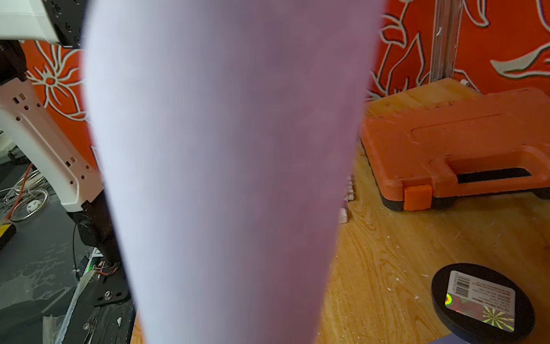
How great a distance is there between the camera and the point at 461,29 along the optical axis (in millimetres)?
762

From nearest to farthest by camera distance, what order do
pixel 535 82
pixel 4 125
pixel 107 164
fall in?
1. pixel 107 164
2. pixel 4 125
3. pixel 535 82

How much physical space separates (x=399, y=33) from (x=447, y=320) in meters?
0.621

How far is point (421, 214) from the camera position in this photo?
491mm

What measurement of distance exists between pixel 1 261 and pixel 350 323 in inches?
29.02

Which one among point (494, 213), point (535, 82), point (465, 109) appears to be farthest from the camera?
point (535, 82)

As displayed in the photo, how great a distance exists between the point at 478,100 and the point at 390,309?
1.281ft

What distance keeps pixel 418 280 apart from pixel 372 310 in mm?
72

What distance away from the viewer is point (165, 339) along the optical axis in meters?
0.078

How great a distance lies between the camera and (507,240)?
442mm

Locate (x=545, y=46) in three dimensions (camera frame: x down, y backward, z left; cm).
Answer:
(-20.1, -59.2, -44.8)

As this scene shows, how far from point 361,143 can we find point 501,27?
1.125ft

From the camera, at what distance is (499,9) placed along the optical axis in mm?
660

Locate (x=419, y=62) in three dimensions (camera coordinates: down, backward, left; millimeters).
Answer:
(-260, -817, -353)

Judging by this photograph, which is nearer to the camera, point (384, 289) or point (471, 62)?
point (384, 289)

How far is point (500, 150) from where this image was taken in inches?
19.02

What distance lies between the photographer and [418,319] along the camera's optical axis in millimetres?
381

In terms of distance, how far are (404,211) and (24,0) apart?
54.4 cm

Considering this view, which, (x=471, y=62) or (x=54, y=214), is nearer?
(x=54, y=214)

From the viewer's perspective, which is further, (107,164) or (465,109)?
(465,109)

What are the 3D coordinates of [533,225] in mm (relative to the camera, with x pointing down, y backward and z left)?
(63, -452, -323)

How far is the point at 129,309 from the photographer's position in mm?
434

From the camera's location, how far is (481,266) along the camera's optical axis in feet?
1.305
